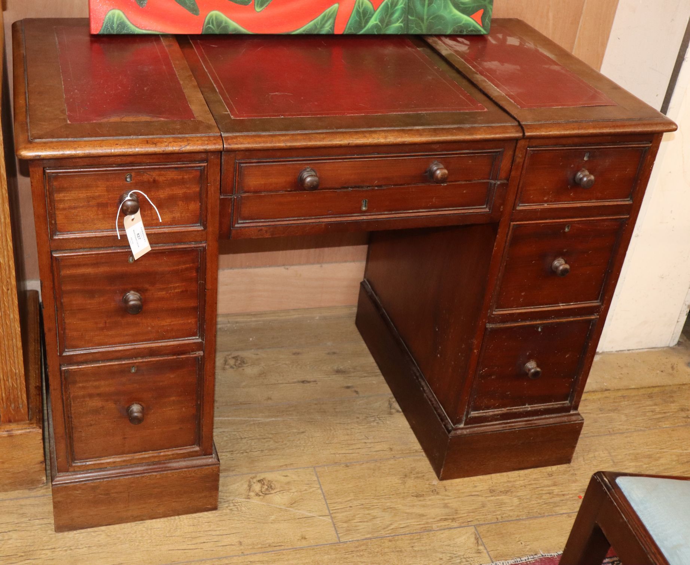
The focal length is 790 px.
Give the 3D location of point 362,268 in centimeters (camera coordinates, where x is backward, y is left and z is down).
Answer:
(-252, -6, -5)

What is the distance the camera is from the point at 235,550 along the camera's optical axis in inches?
69.5

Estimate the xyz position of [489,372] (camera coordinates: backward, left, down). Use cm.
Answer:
(-192, -35, 22)

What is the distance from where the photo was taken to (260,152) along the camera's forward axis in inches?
57.2

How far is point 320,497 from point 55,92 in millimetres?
1098

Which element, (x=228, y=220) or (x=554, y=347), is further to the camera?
(x=554, y=347)

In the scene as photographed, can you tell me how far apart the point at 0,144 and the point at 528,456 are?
146 centimetres

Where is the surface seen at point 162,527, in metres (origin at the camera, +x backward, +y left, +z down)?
(-1.81, 0.42, 0.56)

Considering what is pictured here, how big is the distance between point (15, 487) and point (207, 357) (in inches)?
23.7

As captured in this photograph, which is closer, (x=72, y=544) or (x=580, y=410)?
(x=72, y=544)

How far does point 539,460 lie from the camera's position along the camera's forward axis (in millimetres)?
2096

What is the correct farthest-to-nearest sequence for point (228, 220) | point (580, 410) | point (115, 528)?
point (580, 410), point (115, 528), point (228, 220)

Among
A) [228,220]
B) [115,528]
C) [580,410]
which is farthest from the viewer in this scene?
[580,410]

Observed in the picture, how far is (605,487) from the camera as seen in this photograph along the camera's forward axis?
4.41 ft

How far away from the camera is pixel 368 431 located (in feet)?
7.06

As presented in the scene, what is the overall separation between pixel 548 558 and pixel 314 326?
1.01 metres

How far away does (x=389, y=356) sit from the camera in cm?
231

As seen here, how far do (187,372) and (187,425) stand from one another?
0.48 feet

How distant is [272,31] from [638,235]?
1.22 metres

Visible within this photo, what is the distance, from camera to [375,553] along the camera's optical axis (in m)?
1.80

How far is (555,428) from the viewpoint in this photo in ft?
6.73

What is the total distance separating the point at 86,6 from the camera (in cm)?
186

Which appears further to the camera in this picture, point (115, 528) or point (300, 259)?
point (300, 259)
